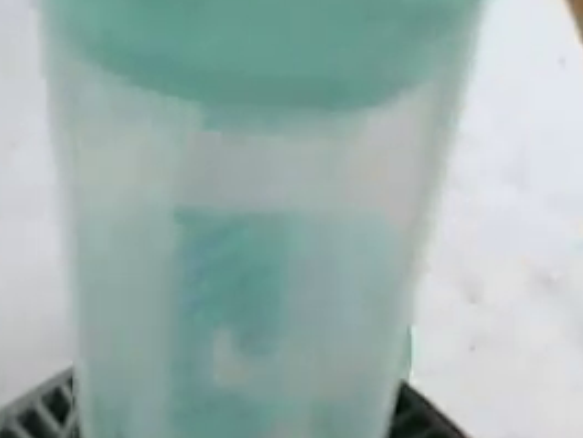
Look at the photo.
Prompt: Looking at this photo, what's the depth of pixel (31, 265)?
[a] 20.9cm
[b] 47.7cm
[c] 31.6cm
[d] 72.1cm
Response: [c]

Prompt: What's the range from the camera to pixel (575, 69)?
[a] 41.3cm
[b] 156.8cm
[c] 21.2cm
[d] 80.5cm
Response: [a]

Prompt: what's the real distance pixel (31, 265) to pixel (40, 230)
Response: 1.7cm

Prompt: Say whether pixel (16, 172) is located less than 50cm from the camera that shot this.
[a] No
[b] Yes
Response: [b]

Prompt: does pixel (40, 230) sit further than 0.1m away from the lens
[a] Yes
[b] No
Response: [a]

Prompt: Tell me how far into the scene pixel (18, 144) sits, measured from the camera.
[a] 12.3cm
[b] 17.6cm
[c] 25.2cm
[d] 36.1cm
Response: [d]

